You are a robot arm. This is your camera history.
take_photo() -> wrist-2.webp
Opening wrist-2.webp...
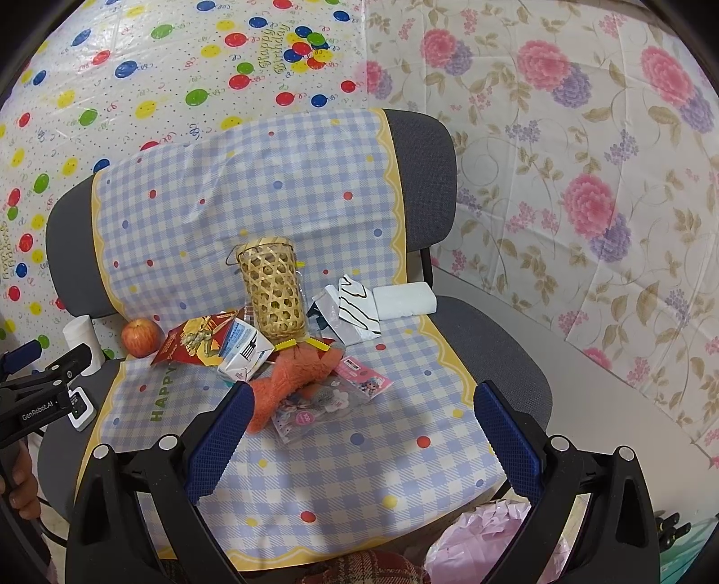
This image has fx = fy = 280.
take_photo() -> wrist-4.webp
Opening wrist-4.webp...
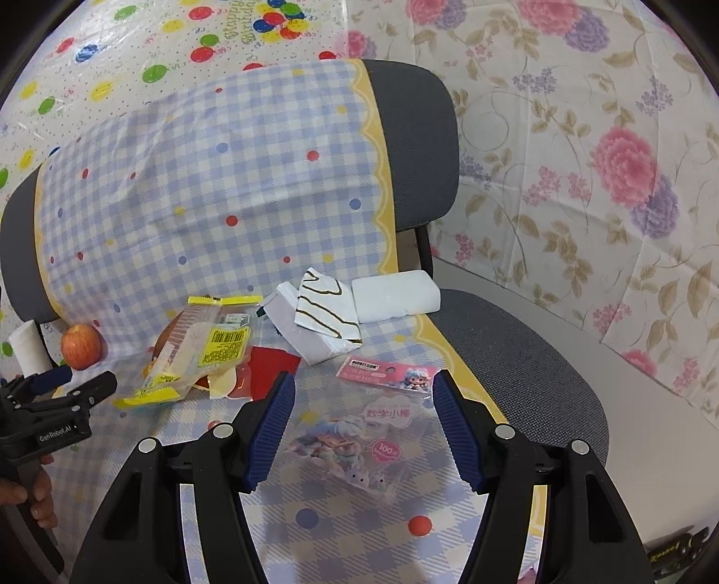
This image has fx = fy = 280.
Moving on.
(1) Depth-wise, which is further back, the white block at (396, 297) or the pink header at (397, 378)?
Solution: The white block lies farther out.
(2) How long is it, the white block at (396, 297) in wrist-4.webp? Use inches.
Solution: It's about 4.0 inches long.
